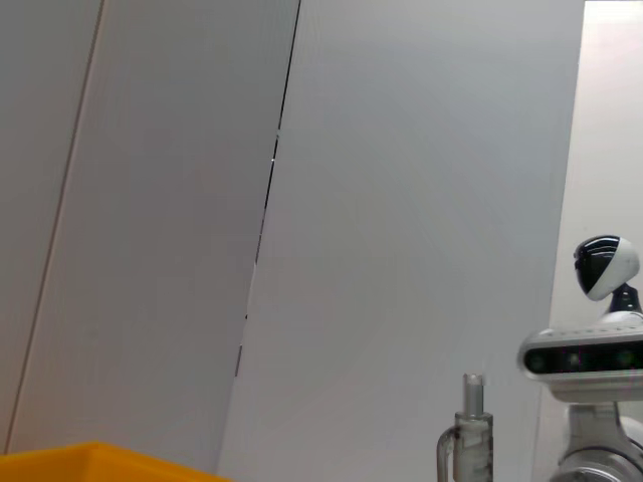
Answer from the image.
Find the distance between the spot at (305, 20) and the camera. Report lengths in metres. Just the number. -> 0.911
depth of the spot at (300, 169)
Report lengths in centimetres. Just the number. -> 87.9
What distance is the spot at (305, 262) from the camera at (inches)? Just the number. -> 33.7
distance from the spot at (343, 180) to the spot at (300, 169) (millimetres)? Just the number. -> 66
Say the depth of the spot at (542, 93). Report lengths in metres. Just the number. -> 0.796
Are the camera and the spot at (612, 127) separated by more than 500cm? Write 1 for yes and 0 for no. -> 0
